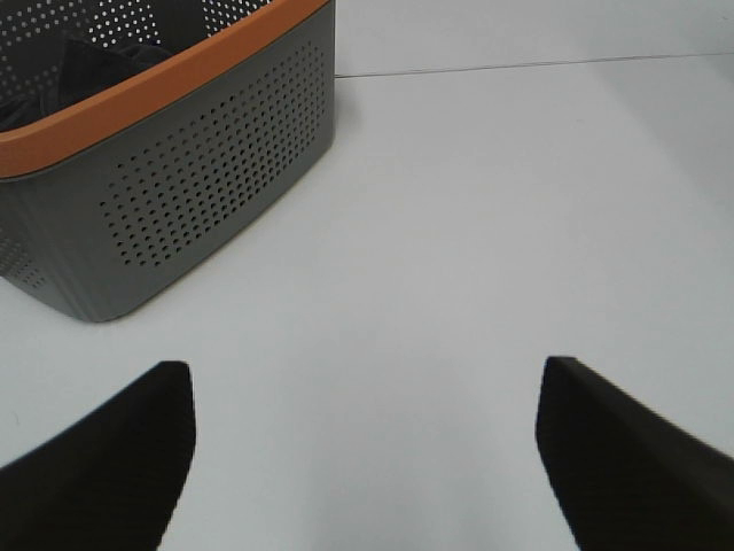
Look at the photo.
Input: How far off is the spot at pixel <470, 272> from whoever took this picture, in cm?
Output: 50.7 centimeters
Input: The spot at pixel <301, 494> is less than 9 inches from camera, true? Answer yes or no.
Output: No
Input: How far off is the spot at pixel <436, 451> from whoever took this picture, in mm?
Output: 396 millimeters
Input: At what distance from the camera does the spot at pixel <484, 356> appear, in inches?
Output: 17.6 inches
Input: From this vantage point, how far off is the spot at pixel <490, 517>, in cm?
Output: 36.8 centimeters
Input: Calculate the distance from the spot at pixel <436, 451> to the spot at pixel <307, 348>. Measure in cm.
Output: 12.7 centimeters
